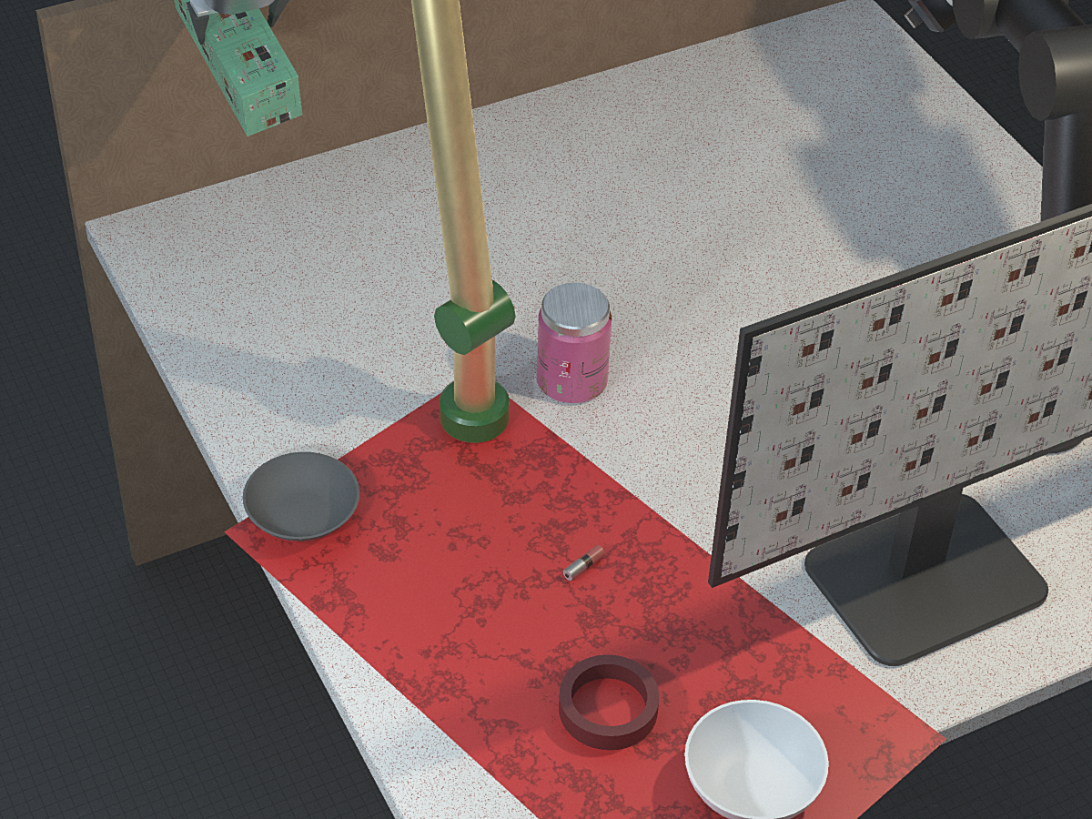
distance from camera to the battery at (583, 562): 2.28 m.
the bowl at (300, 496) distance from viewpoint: 2.34 m.
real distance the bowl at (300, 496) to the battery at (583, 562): 0.32 m.
